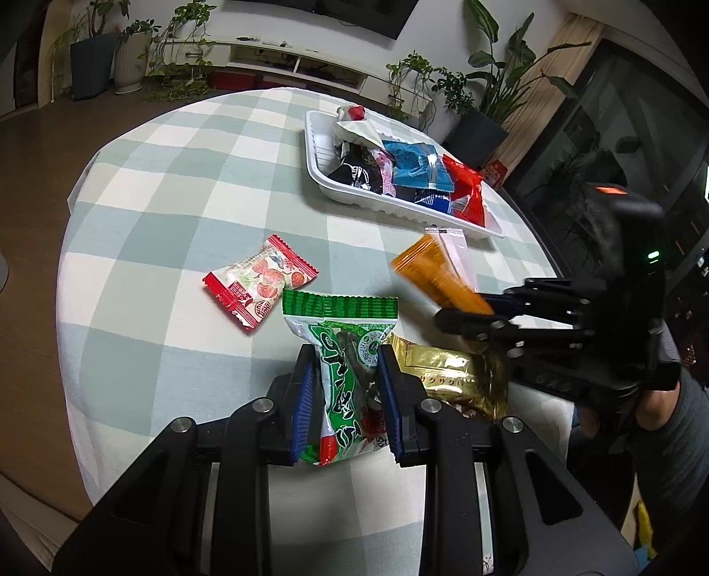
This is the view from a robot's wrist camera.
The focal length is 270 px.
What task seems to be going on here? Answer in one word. Sorting
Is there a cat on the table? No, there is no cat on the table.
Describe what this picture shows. Two black grippers are handling colourful snack packets over a table with a checked cloth, with a white tray of more packets and several potted plants behind.
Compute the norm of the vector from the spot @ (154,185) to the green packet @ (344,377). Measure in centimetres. 23.4
